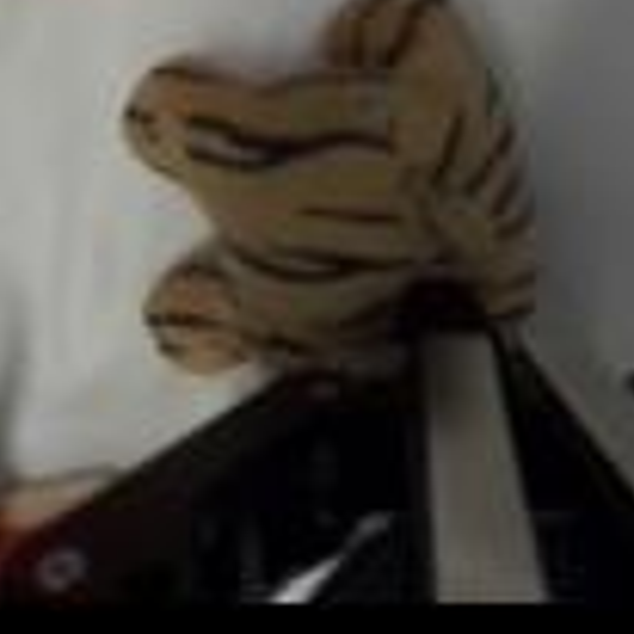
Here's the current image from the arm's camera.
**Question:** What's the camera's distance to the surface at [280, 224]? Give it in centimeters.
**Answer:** 14.1 centimeters.

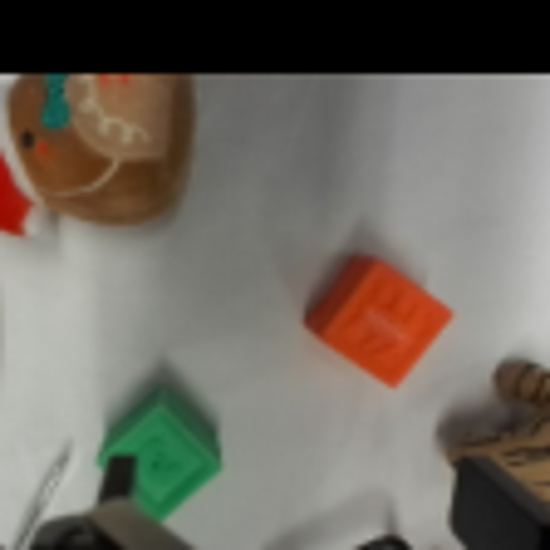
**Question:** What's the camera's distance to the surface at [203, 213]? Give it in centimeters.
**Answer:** 38.1 centimeters.

